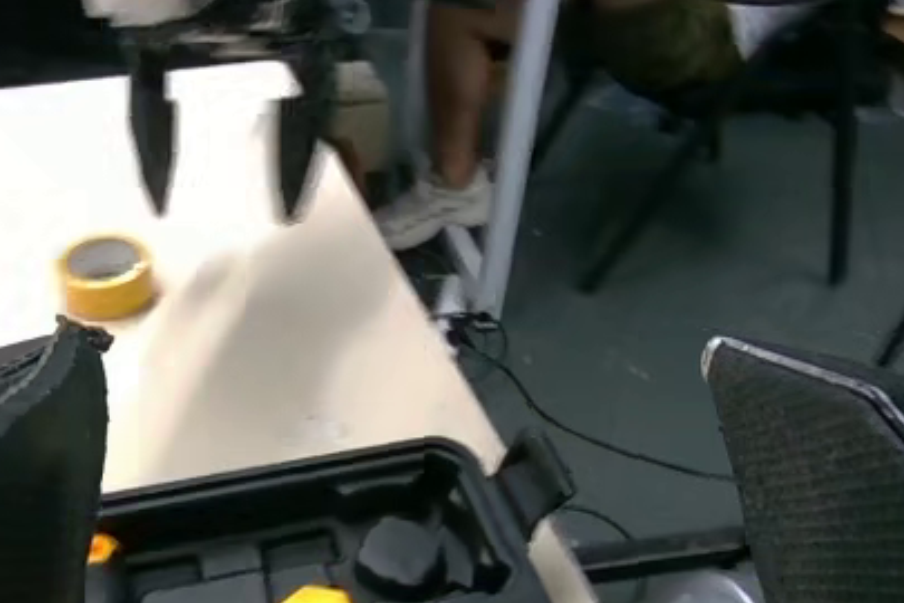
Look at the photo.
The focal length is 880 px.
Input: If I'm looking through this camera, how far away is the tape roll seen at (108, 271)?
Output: ~18.4 in
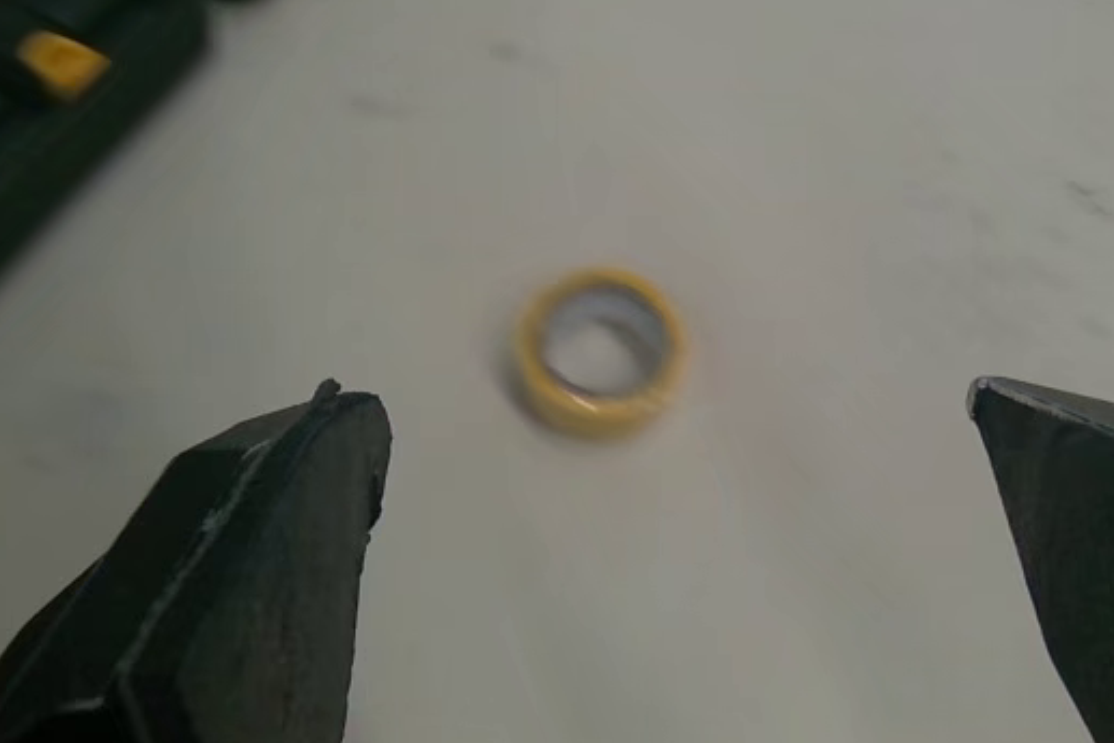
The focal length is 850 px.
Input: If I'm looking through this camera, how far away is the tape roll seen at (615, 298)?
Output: ~9.4 in
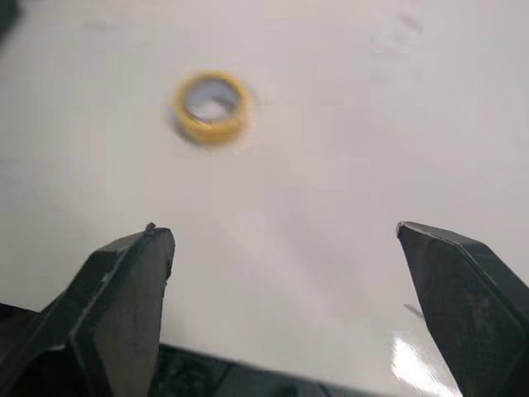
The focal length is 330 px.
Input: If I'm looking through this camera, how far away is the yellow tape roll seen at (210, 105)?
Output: ~8.7 in
